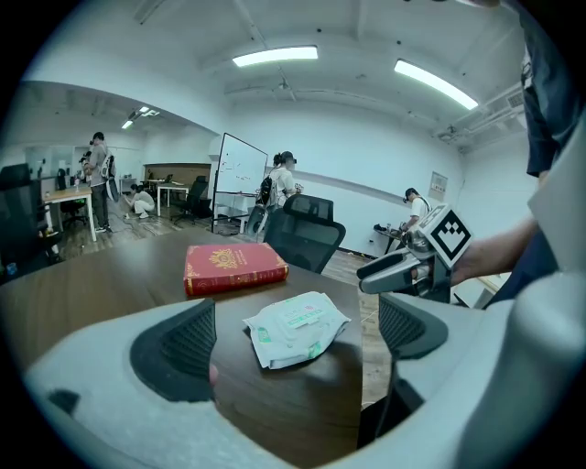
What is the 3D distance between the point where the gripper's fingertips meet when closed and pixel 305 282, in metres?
0.342

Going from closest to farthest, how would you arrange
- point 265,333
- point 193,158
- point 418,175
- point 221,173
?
1. point 265,333
2. point 221,173
3. point 418,175
4. point 193,158

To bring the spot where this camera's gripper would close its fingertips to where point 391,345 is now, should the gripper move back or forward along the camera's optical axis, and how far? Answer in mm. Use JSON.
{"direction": "back", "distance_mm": 34}

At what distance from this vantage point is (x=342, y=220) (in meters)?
2.925

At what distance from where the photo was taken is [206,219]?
316.4 centimetres

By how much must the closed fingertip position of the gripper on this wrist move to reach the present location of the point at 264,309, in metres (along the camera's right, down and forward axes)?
(-0.080, 0.110, 0.159)

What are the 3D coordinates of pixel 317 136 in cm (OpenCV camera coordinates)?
(40.2, -201.7, 254.7)

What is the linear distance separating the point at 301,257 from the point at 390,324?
769 millimetres

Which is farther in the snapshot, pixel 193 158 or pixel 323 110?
pixel 193 158

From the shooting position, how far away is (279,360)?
0.173 metres

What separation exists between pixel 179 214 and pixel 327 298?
3966mm

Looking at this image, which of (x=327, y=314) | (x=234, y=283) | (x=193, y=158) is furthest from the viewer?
(x=193, y=158)

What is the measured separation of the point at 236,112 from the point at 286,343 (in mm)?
4458

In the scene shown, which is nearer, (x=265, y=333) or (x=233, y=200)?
(x=265, y=333)

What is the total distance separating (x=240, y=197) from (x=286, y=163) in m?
1.326

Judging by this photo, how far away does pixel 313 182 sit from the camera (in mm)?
2877

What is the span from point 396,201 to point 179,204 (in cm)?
492.2

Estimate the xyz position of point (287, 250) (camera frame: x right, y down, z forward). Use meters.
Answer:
(-0.064, 0.117, 0.883)

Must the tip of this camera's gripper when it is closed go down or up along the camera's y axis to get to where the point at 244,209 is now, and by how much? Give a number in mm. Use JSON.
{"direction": "up", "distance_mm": 523}

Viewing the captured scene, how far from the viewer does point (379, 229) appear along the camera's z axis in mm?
2507

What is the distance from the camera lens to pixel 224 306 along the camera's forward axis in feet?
0.892

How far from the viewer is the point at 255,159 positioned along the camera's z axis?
2533mm

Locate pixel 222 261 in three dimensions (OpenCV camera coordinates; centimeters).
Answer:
(-21.3, 8.3, 36.3)

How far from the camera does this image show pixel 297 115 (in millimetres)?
2513

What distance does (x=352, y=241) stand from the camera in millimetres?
2976

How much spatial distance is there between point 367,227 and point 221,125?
4.249 metres

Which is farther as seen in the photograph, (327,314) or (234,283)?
(234,283)
